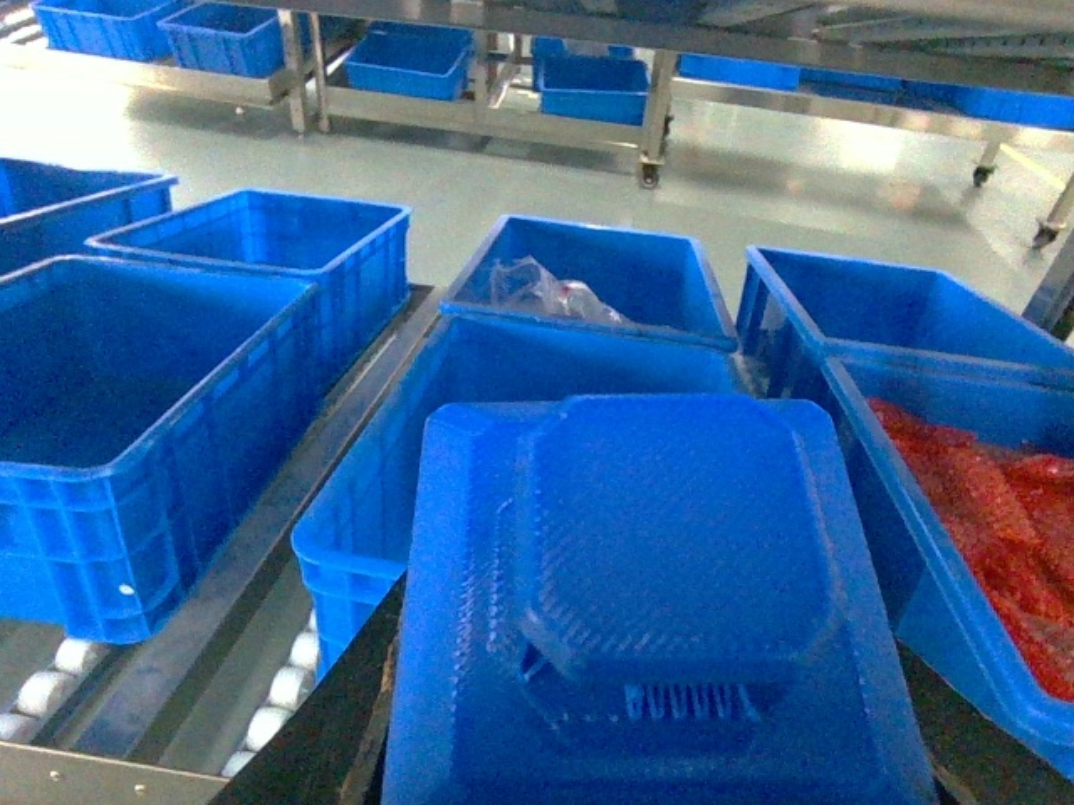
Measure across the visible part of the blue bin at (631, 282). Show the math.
Actual size ≈ 34.0 cm
Edge pixels: (469, 261), (720, 295)
Apparent size = sqrt((720 - 469)^2 + (295 - 261)^2) = 253 px
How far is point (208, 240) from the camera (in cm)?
108.8
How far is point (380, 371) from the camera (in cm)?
94.0
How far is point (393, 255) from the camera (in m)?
1.122
